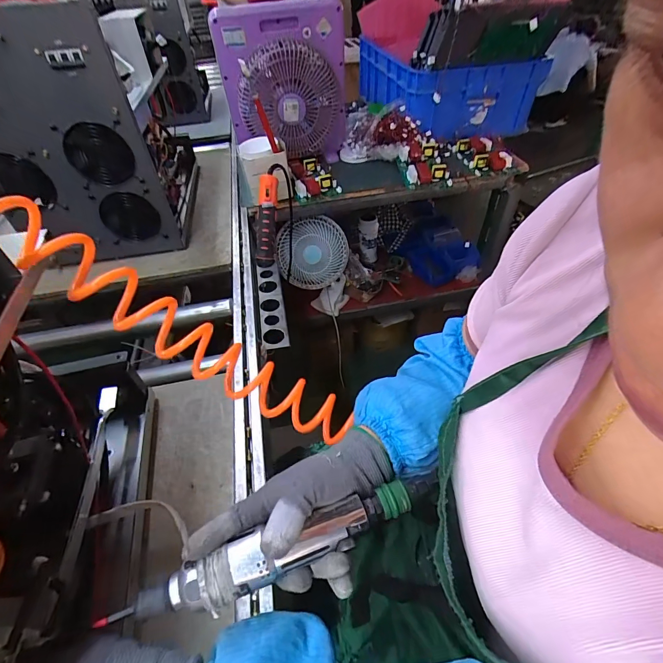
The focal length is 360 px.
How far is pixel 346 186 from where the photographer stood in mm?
904

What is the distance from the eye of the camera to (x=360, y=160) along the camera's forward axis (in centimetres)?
99.1

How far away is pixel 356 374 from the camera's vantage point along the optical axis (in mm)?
1421

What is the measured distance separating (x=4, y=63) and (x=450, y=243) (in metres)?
1.188

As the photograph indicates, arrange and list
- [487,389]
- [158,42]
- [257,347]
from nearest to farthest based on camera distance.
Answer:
[487,389] → [257,347] → [158,42]

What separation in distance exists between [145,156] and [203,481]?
617 millimetres

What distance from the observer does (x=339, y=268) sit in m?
1.058

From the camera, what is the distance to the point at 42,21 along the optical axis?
497mm

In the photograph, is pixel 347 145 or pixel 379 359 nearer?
pixel 347 145

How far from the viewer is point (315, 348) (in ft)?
4.242

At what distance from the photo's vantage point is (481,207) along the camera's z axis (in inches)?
55.68

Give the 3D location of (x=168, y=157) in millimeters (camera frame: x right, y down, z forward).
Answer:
(-380, -407, 831)

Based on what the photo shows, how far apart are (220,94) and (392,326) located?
1.233 metres

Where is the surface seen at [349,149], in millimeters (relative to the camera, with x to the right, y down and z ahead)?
(51, -515, 1008)

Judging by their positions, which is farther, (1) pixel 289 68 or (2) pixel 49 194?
(1) pixel 289 68

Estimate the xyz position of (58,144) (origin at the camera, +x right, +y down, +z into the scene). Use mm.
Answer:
(-471, -322, 615)

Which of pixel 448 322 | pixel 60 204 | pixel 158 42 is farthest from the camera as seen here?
pixel 158 42

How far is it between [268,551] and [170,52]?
1.293 metres

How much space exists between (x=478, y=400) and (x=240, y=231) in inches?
28.92

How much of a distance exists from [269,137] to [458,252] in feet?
2.510

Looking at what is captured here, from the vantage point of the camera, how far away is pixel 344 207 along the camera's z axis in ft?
3.064

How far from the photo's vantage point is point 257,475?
46.5 cm

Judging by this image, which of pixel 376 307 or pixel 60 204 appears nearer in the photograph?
pixel 60 204
